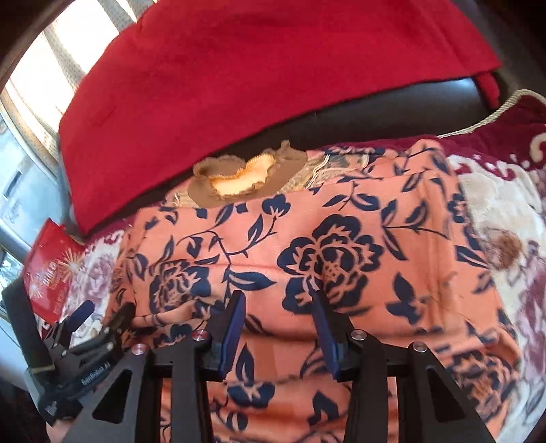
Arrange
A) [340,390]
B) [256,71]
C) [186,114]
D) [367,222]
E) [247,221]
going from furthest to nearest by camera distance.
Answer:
[186,114]
[256,71]
[247,221]
[367,222]
[340,390]

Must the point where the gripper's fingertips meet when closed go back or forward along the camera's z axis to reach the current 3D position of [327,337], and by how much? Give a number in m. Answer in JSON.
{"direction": "back", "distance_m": 0.050}

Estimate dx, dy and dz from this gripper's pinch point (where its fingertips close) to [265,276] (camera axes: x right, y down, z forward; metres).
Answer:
(-0.009, -0.011, 0.016)

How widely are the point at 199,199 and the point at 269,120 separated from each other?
0.509 ft

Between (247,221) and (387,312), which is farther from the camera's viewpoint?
(247,221)

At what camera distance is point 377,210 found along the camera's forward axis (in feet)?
0.465

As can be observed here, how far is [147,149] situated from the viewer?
0.348 metres

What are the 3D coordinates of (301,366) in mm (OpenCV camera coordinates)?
(15, 77, 110)

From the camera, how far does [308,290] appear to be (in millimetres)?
134

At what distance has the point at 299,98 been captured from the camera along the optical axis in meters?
0.251

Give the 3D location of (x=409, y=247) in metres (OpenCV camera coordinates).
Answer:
(0.090, 0.005, 0.121)

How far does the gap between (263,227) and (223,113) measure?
23.2 centimetres

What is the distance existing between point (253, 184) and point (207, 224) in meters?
0.071

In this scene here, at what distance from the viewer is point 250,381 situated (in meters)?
0.113

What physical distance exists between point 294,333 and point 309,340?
0.011m

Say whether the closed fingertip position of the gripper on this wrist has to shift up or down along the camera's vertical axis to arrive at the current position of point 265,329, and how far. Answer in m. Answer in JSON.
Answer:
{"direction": "down", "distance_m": 0.022}

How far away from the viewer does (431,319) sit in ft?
0.300

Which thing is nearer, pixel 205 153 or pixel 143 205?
pixel 205 153

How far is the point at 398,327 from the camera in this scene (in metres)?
0.096

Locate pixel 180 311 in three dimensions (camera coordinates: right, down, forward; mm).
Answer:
(-77, 58, 150)

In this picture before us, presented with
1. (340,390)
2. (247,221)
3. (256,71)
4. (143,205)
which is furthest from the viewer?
(143,205)

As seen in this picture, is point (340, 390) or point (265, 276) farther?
point (265, 276)

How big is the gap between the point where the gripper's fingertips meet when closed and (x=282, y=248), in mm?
44

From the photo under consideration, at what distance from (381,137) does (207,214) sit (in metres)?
0.257

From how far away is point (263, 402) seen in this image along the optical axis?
0.350ft

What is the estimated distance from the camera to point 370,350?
2.51 inches
